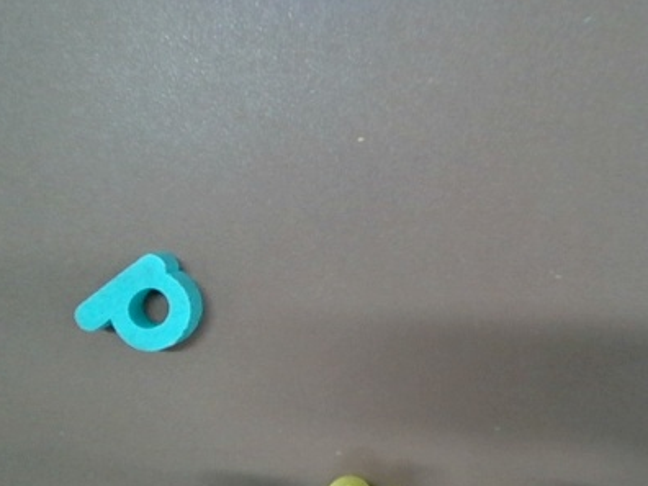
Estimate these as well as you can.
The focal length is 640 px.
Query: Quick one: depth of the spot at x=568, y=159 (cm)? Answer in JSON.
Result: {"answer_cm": 16.5}
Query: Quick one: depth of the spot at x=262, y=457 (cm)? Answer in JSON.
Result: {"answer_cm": 18.4}
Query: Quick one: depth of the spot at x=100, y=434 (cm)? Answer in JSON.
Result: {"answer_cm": 19.3}
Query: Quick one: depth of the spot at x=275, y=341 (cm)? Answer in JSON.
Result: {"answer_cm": 18.2}
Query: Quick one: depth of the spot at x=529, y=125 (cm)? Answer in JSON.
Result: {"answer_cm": 16.6}
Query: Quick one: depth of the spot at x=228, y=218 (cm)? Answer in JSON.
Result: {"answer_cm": 18.2}
